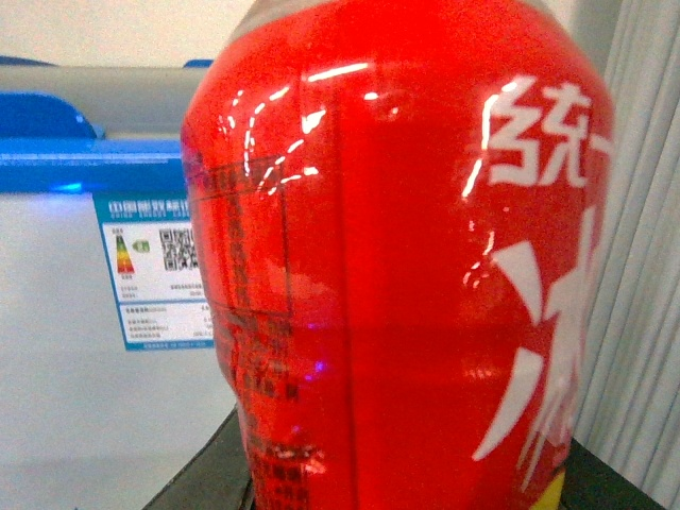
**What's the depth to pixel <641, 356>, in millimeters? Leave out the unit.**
576

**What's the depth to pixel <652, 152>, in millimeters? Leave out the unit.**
517

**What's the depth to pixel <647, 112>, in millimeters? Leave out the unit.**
520

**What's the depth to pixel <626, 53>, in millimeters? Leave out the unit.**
555

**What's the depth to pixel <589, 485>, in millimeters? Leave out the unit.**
65

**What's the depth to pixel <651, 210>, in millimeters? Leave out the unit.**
527

